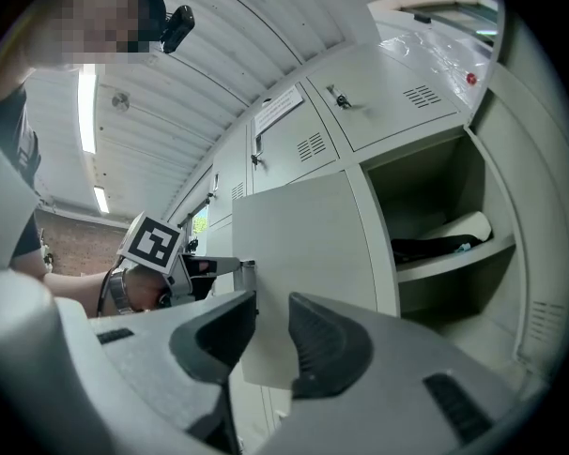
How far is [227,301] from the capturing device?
90 mm

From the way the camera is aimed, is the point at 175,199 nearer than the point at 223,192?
No

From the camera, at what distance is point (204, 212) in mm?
2508

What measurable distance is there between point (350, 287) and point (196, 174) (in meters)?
2.440

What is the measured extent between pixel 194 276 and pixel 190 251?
118.83 inches

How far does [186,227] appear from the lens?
2.892m

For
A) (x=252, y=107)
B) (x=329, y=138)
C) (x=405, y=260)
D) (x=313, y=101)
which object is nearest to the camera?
(x=329, y=138)

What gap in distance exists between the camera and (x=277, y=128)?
41.1 cm

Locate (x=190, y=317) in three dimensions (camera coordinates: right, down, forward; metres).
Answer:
(-0.048, 0.047, 0.058)

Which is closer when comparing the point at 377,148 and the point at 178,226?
the point at 377,148

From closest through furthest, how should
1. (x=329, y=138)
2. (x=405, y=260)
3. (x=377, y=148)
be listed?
(x=377, y=148) < (x=329, y=138) < (x=405, y=260)

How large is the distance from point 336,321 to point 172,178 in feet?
9.851

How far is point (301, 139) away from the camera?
0.341 meters

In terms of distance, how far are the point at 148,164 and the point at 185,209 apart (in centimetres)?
124.1

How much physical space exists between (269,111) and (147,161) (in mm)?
2373

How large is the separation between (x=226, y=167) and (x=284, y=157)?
0.339 metres

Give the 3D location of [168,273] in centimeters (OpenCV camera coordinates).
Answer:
(-14.2, 5.8, 14.0)

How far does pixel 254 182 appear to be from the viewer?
427mm

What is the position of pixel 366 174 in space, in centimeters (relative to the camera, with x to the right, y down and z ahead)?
(16.1, -10.3, 24.9)

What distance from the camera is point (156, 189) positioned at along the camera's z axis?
7.173 feet

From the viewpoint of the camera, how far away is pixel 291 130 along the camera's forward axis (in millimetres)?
370

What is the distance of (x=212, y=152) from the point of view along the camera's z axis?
1.654 m

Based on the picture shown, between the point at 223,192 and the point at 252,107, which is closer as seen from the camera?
the point at 223,192
